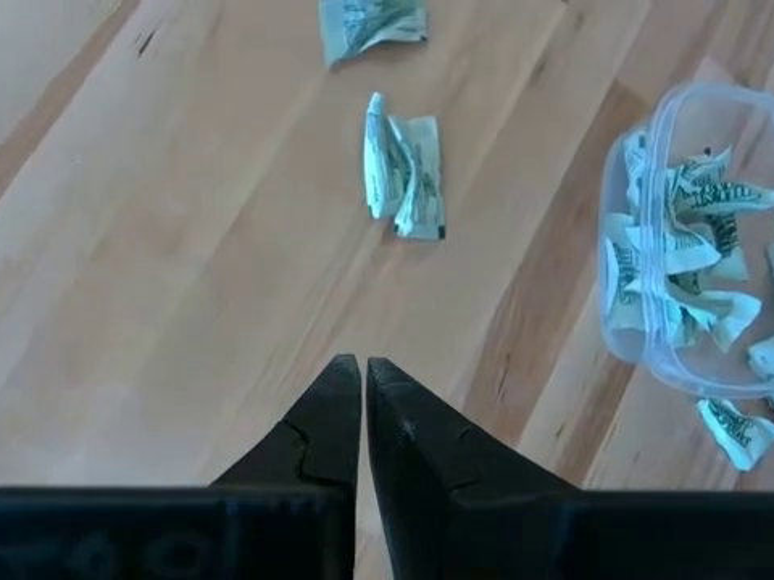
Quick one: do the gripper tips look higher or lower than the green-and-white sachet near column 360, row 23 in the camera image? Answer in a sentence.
The gripper tips are lower in the camera image.
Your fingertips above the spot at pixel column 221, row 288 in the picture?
No.
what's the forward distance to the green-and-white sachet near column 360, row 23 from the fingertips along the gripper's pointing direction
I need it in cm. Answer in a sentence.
The forward distance from the fingertips along the approach axis to the green-and-white sachet near column 360, row 23 is 19.2 cm.
